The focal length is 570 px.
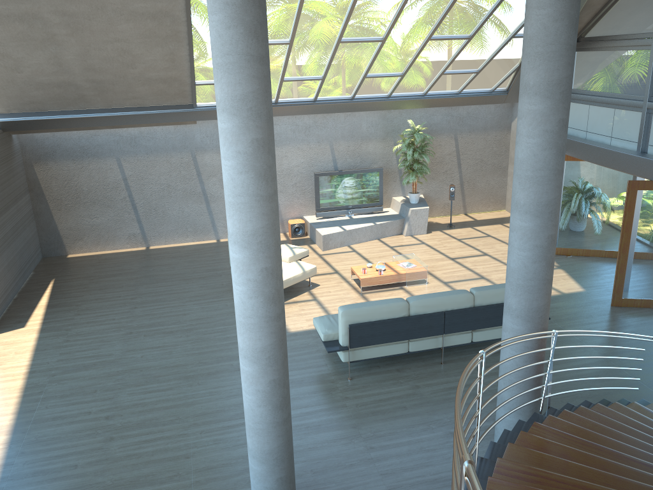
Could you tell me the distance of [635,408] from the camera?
582 cm

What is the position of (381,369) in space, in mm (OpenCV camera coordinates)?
(695, 1588, 7204)

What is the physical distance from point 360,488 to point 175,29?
21.5 feet

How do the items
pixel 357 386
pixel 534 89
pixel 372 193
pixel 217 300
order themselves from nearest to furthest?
1. pixel 534 89
2. pixel 357 386
3. pixel 217 300
4. pixel 372 193

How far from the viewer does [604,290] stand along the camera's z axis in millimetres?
9323

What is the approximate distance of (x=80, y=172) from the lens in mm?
11563

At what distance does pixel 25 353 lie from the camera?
7.91 meters

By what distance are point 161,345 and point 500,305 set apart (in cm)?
467

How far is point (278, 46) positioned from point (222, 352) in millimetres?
4773

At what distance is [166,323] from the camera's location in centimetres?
869

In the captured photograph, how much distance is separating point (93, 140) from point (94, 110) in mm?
1426

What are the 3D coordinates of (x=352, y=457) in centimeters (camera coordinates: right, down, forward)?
(26, 212, 564)

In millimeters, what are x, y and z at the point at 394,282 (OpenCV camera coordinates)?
(1164, 650, 9690)

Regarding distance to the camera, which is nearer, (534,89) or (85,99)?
(534,89)

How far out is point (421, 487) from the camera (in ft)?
17.1

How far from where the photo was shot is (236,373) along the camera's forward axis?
285 inches

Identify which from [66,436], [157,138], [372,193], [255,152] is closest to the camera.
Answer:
[255,152]

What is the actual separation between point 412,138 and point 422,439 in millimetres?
7885

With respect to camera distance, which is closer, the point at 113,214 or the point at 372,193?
the point at 113,214

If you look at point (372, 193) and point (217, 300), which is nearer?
point (217, 300)

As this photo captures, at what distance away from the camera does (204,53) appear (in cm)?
876

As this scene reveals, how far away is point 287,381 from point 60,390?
393 cm

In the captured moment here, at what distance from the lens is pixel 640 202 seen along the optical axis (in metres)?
8.20
